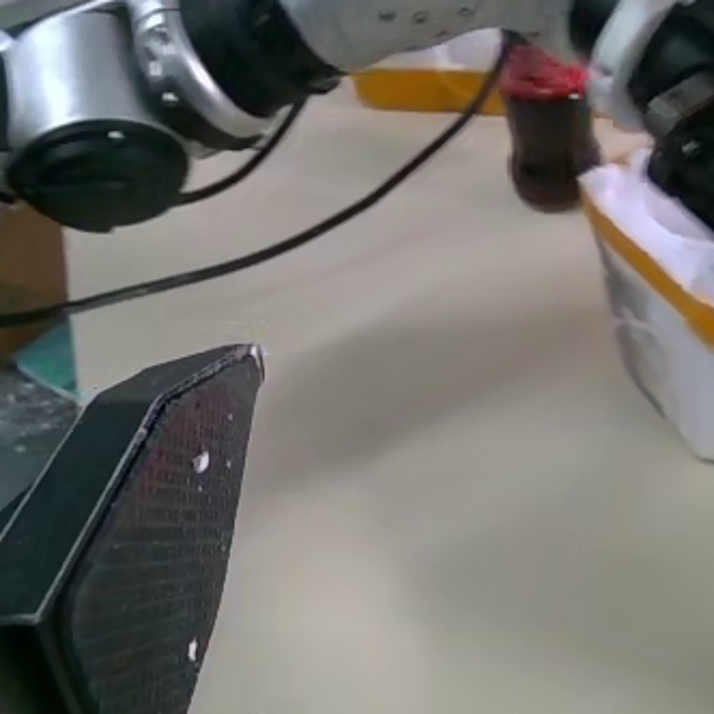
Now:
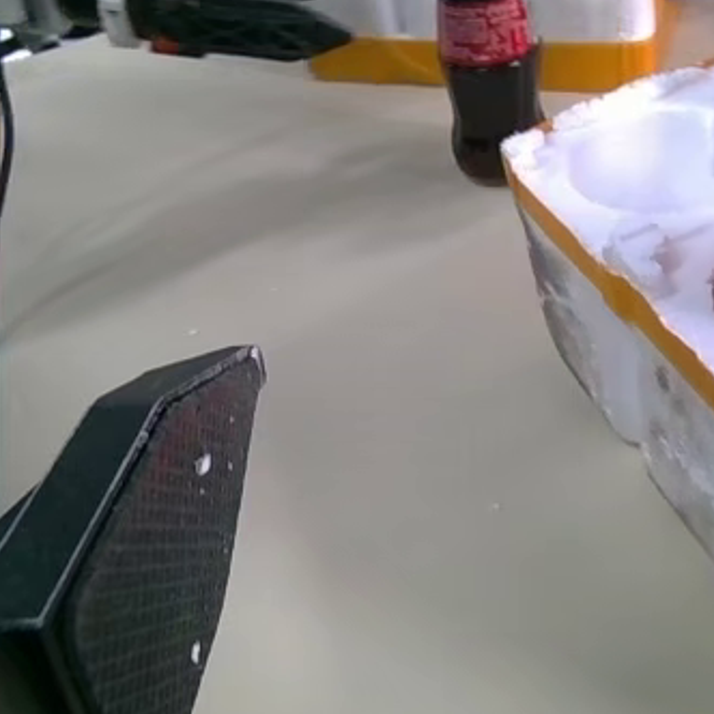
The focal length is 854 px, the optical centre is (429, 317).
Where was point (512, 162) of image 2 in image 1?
[591, 193]
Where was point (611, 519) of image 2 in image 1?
[691, 534]
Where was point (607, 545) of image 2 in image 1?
[689, 558]
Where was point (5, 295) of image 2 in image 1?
[76, 320]
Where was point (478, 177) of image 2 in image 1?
[537, 204]
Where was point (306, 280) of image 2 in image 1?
[373, 305]
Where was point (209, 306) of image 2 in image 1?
[280, 330]
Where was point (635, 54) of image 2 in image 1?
hidden
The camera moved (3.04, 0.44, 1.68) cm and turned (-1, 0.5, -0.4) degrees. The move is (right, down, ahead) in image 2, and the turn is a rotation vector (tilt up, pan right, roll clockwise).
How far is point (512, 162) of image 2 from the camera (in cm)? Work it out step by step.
Same point in image 1: (591, 193)
Lens distortion: small
Corrected for the turn = (591, 193) rotated by (1, -0.5, 0.4) degrees = (585, 179)
Shift in x = 585 − 512 = 73 px
Pixels from centre = 585 − 429 = 156 px
Depth = (focal length × move right − pixels from centre × move ahead) / shift = (854 × 3.04 − 156 × 1.68) / 73 = (2596.16 − 262.08) / 73 = 2334.08 / 73 = 32.0 cm
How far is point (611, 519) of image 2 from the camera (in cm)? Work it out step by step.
Same point in image 1: (691, 534)
Lens distortion: small
Corrected for the turn = (691, 534) rotated by (1, -0.5, 0.4) degrees = (680, 519)
Shift in x = 680 − 611 = 69 px
Pixels from centre = 680 − 429 = 251 px
Depth = (focal length × move right − pixels from centre × move ahead) / shift = (854 × 3.04 − 251 × 1.68) / 69 = (2596.16 − 421.68) / 69 = 2174.48 / 69 = 31.5 cm
